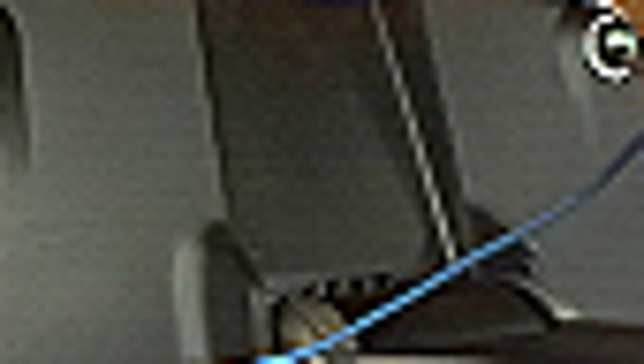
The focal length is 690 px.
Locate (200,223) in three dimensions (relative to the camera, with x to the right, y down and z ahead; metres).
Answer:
(-0.078, 0.027, 0.434)

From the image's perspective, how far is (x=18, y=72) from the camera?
0.416 m

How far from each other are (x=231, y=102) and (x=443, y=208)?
0.597ft

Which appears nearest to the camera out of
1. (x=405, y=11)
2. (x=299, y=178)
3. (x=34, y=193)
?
(x=34, y=193)

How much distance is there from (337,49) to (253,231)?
0.598ft

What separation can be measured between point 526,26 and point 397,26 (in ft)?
0.365

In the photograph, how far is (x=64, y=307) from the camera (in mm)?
386

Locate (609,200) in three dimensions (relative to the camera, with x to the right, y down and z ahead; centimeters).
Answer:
(23.1, 1.7, 60.6)

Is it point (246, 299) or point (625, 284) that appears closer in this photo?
point (246, 299)

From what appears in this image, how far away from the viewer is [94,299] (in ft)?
1.292

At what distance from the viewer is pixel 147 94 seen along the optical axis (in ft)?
1.468

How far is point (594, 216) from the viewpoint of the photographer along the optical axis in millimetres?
596

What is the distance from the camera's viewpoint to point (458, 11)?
59.2 centimetres

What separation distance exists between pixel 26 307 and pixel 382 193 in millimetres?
280

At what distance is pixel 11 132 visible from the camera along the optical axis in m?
0.404

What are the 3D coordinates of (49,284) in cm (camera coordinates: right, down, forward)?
(-16.2, 6.1, 38.7)

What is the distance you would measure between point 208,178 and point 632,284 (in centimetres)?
36.5

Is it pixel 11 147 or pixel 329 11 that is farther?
pixel 329 11

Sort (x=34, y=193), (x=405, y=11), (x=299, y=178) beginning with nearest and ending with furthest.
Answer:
(x=34, y=193), (x=299, y=178), (x=405, y=11)

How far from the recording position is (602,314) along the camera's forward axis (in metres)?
0.571

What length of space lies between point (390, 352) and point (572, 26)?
0.400m

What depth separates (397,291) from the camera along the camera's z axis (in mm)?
482

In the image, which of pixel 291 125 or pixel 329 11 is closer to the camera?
pixel 291 125
